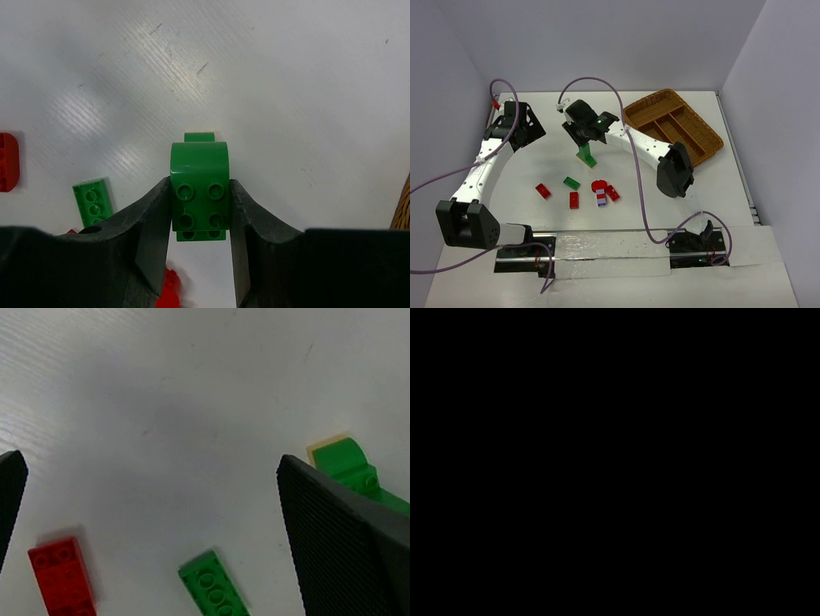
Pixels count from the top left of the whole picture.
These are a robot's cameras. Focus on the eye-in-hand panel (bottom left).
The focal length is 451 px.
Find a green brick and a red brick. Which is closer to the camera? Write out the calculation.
Green brick: at (215, 593), depth ≈ 34.0 cm
Red brick: at (63, 583), depth ≈ 30.9 cm
Comparison: 30.9 < 34.0
Answer: red brick
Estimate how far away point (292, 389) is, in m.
0.330
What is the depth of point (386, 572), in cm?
7.5
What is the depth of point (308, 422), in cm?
33.6
